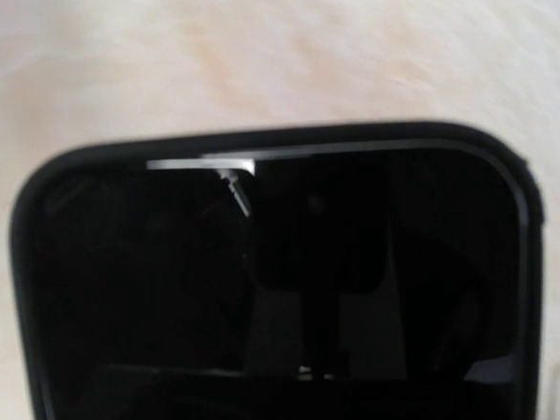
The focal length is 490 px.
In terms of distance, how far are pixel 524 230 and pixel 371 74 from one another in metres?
0.130

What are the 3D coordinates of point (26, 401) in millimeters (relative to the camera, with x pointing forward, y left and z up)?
(156, 90, -68)

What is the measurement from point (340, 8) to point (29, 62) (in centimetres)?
16.6

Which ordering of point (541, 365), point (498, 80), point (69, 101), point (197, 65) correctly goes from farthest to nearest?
point (498, 80) → point (541, 365) → point (197, 65) → point (69, 101)

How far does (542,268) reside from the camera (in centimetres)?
27.0

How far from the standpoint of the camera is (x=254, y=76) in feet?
0.745

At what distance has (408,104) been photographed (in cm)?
26.0

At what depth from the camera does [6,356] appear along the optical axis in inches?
6.19

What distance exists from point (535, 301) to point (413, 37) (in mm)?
171

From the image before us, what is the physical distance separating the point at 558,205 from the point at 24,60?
0.311 m

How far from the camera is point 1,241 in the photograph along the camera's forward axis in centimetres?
16.7

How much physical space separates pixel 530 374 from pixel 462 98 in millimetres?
165

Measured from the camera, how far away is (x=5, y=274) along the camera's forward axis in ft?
0.539

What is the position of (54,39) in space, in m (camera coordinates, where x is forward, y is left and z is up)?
(0.194, 0.098, 0.074)

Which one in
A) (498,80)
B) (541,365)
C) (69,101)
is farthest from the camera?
(498,80)

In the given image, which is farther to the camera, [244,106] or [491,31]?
[491,31]

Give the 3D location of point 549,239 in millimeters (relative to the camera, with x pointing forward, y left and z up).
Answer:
(279, -166, -18)

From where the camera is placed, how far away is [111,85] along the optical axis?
0.653ft

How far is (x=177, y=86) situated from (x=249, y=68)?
0.122ft

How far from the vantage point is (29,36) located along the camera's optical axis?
190 mm

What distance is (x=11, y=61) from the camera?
0.184m

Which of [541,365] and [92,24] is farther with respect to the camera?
[541,365]

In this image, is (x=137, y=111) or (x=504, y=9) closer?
(x=137, y=111)
